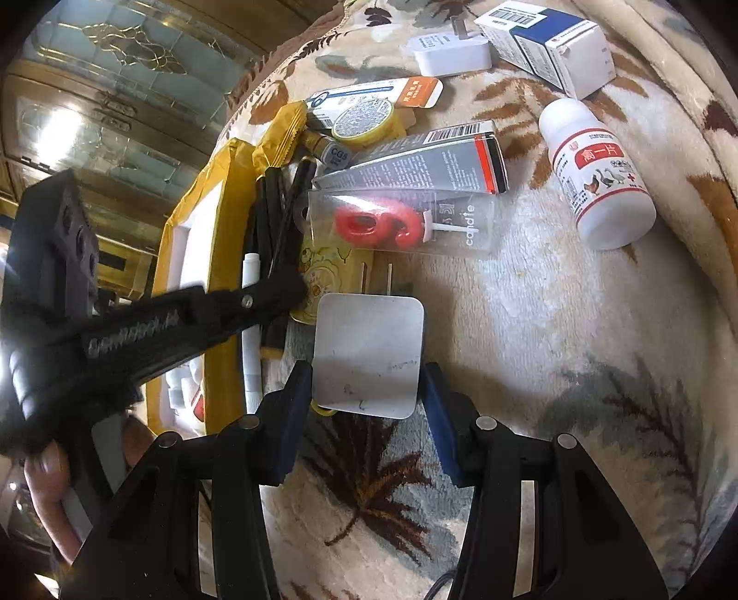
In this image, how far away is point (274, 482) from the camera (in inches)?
2.47

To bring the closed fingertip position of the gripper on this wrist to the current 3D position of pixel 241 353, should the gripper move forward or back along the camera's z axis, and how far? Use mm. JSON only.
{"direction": "forward", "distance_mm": 65}

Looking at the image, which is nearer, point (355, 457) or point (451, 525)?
point (451, 525)

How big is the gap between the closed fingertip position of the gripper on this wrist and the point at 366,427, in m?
0.03

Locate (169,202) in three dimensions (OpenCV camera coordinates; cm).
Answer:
(-132.3, -67.6, 149.6)

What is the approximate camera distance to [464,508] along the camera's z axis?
95mm

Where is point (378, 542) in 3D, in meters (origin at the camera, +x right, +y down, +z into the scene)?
(0.007, 0.129, 0.113)

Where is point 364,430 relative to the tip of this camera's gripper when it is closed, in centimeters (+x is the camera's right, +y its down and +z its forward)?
(-0.2, 2.9, 0.7)

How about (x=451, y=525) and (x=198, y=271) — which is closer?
(x=451, y=525)

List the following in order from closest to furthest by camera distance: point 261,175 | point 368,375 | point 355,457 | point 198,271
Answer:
1. point 368,375
2. point 355,457
3. point 261,175
4. point 198,271

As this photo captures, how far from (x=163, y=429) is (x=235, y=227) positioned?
11.19 inches

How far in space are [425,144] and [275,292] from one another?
4.05 inches

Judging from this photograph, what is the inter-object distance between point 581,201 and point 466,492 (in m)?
0.12

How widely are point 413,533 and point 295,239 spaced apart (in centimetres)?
18.2

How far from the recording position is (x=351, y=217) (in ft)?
0.43

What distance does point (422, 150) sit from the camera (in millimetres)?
107

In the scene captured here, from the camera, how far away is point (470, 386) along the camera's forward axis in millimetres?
109

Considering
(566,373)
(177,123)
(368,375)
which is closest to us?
(566,373)

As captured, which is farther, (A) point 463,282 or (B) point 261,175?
(B) point 261,175

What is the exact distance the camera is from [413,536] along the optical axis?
104 mm

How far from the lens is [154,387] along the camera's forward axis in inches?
11.54

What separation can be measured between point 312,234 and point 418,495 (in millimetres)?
150

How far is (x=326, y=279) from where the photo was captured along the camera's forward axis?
0.15 metres

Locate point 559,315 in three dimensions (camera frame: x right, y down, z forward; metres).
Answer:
(0.075, 0.005, 0.092)

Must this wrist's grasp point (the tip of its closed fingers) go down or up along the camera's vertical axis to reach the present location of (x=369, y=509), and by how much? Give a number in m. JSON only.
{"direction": "down", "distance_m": 0.074}

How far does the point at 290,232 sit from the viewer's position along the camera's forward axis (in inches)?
6.98

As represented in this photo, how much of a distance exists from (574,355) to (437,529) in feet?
0.32
